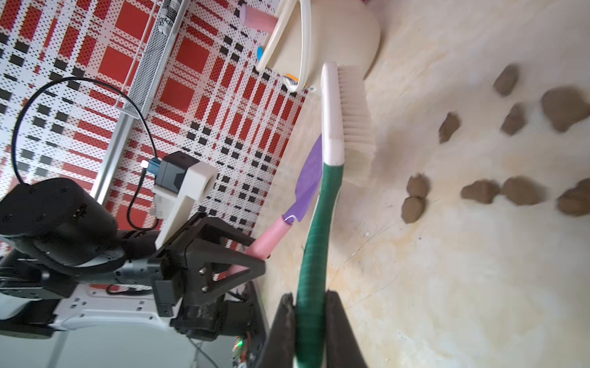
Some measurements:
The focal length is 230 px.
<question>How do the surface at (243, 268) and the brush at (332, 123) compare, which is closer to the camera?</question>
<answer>The closer one is the brush at (332, 123).</answer>
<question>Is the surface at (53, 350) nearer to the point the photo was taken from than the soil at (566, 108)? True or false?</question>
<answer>false</answer>
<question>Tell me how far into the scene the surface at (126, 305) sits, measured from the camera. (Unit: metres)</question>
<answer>0.432 metres from the camera.</answer>
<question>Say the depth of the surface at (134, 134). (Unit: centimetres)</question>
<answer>Its depth is about 64.2 centimetres.</answer>
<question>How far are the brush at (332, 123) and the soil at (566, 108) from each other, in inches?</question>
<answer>Somewhere around 7.0 inches.</answer>
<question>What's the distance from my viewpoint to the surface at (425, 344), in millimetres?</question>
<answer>It's about 190 millimetres away.</answer>
